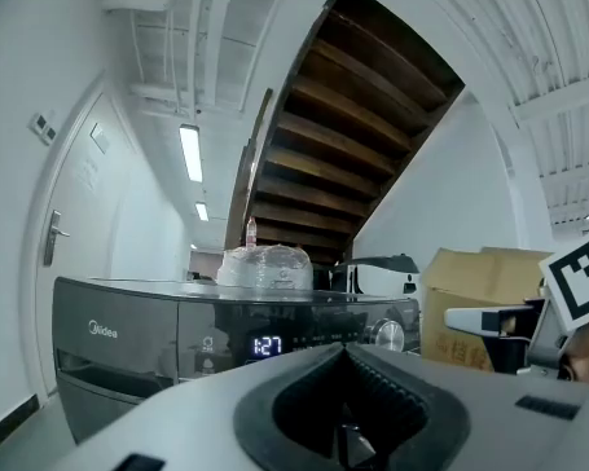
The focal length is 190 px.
Query: At what distance from the camera does pixel (266, 168) appear in m? Leave out the unit.
Result: 1.65
Query: Say the depth of pixel (471, 214). (in m) Leave out the unit.
Result: 1.04
Query: Work out whether pixel (194, 236) or pixel (245, 78) is the more distant one.
Result: pixel (194, 236)
Query: Range to pixel (194, 158) in m? Leave out the unit.
Result: 2.30
Query: Find the distance between pixel (348, 220) and the camera. (in m) Leave out the unit.
Result: 2.20
